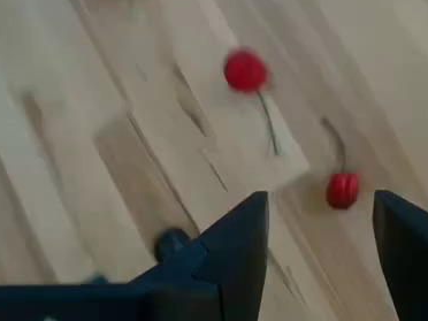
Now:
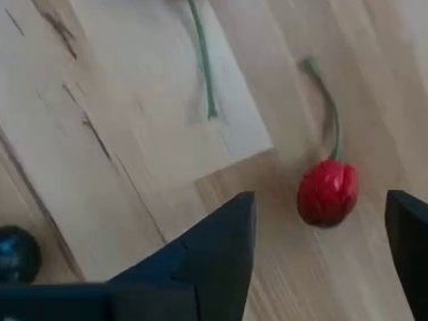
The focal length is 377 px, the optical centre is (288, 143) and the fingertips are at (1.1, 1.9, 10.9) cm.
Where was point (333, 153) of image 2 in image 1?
[343, 167]
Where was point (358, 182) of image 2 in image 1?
[359, 183]
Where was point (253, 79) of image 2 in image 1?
[297, 134]
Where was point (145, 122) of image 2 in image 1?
[241, 163]
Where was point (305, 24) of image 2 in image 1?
[322, 102]
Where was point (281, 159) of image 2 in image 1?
[315, 175]
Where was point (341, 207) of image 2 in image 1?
[351, 199]
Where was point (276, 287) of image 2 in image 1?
[320, 248]
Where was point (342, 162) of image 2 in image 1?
[348, 172]
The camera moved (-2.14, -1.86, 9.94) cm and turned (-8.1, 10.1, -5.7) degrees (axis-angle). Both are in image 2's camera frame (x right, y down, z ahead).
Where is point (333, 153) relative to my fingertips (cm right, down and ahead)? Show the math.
Match in image 1: (343, 167)
Lens distortion: small
With the camera's turn undone = (343, 167) rotated by (8.1, -10.1, 5.7) degrees = (276, 116)
Shift in x = 276 - 333 = -57 px
Pixels from centre = 276 - 288 = -12 px
Depth = (focal length × move right - pixels from centre × move ahead) / shift = (377 × (-2.14) - (-12) × 9.94) / (-57) = (-806.78 - (-119.28)) / (-57) = -687.5 / (-57) = 12.1 cm
Right of the camera = (x - centre x) × depth / focal length = (333 - 288) × 12.1 / 377 = 1.4 cm
Down from the camera = (y - centre y) × depth / focal length = (153 - 143) × 12.1 / 377 = 0.3 cm
Offset = (right, down, depth) - fingertips = (1.4, 0.3, 12.1) - (1.1, 1.9, 10.9) = (0.3, -1.6, 1.2) cm
Would closing now pinch that exact spot? no
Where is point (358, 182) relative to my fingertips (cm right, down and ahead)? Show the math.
Match in image 1: (359, 183)
Lens distortion: small
With the camera's turn undone = (359, 183) rotated by (8.1, -10.1, 5.7) degrees = (290, 133)
Shift in x = 290 - 358 = -68 px
Pixels from centre = 290 - 288 = 2 px
Depth = (focal length × move right - pixels from centre × move ahead) / shift = (377 × (-2.14) - 2 × 9.94) / (-68) = (-806.78 - 19.88) / (-68) = -826.66 / (-68) = 12.2 cm
Right of the camera = (x - centre x) × depth / focal length = (358 - 288) × 12.2 / 377 = 2.3 cm
Down from the camera = (y - centre y) × depth / focal length = (182 - 143) × 12.2 / 377 = 1.3 cm
Offset = (right, down, depth) - fingertips = (2.3, 1.3, 12.2) - (1.1, 1.9, 10.9) = (1.2, -0.6, 1.3) cm
Would closing now pinch that exact spot? maybe
